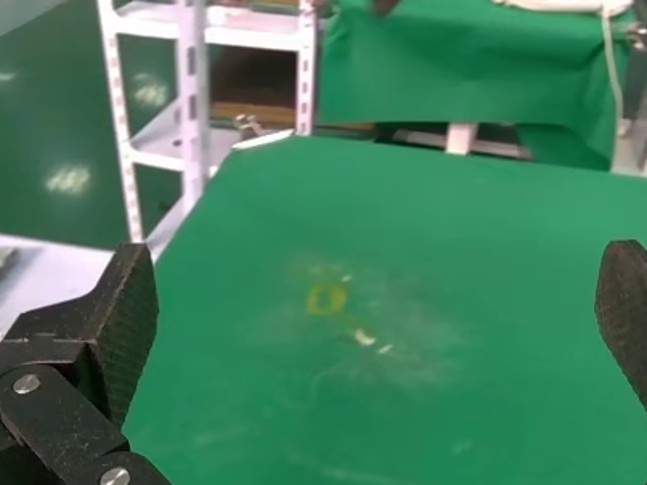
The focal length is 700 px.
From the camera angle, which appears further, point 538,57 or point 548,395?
point 538,57

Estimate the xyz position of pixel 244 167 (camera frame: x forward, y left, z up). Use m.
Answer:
(0.771, 0.086, 0.083)

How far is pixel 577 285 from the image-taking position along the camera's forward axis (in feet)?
2.068

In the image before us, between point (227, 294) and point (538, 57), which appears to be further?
point (538, 57)

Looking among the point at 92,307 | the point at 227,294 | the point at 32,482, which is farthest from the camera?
the point at 227,294

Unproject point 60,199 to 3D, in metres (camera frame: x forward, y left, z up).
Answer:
(2.279, 0.859, 0.141)

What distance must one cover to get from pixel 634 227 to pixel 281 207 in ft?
1.191

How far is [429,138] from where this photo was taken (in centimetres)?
241.0

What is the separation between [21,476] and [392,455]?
1.287 feet

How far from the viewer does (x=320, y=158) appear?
0.800m

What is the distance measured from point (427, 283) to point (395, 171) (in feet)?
0.646

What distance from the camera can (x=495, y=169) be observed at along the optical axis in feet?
2.623

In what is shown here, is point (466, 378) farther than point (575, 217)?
No

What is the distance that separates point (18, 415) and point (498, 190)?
70.7 cm

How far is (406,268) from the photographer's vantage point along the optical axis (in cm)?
63.9

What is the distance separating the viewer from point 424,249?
0.662m

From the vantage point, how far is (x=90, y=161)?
8.116ft

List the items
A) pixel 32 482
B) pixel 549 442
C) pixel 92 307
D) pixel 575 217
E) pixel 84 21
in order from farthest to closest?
pixel 84 21 > pixel 575 217 > pixel 549 442 > pixel 92 307 > pixel 32 482

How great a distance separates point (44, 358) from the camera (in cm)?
11.4

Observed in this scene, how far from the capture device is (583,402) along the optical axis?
516 mm

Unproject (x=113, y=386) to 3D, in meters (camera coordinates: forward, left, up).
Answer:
(0.126, 0.038, -0.026)

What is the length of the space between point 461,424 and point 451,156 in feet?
1.304

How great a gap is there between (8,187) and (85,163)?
0.895 ft
